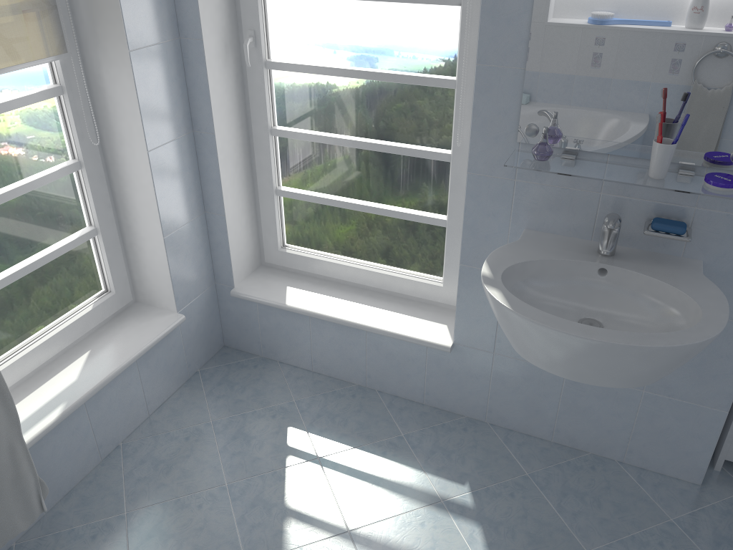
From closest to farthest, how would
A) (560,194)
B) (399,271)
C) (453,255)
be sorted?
(560,194), (453,255), (399,271)

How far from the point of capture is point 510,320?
5.42ft

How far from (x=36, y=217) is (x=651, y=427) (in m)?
2.17

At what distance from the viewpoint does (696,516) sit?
208 cm

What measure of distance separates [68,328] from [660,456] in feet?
7.00

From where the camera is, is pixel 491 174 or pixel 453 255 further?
pixel 453 255

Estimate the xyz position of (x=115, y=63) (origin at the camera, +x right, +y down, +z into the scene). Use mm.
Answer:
(-815, -687, 2061)

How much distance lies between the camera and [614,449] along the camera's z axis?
227cm

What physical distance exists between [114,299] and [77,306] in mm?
165

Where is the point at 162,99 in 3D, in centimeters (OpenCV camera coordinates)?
(-71, -61, 220)

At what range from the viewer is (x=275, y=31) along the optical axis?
2.28 meters

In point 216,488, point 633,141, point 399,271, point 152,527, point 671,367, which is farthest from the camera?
point 399,271

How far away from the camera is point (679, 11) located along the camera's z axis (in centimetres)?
157

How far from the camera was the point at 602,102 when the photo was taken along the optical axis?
1.74 metres

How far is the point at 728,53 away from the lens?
1.57 meters

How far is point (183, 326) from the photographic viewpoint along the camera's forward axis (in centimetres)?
258

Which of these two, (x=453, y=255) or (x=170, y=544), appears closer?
(x=170, y=544)

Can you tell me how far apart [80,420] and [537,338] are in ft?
5.06

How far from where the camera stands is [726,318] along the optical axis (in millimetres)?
1578

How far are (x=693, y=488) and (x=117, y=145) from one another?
2.33 metres

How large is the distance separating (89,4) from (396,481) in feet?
6.09

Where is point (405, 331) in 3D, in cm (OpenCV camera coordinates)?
(15, 22, 241)

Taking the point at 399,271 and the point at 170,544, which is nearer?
the point at 170,544
